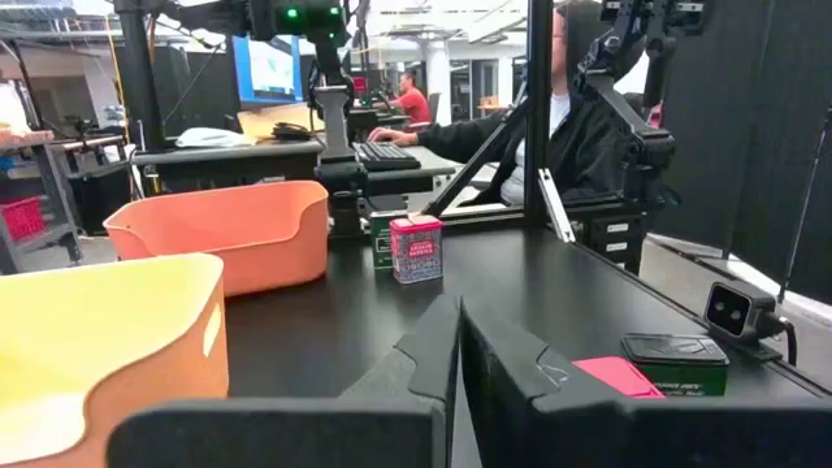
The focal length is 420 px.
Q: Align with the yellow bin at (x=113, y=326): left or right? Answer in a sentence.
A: For alignment with the yellow bin at (x=113, y=326), the direction of travel is left.
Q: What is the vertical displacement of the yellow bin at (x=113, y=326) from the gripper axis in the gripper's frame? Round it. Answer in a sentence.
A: In the wrist view, the vertical jog that puts the tool tip in line with the yellow bin at (x=113, y=326) is 15 cm down.
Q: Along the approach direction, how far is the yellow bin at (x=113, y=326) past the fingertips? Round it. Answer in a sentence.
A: Only counting the approach direction, the yellow bin at (x=113, y=326) is forward of the fingertip plane by 23 cm.
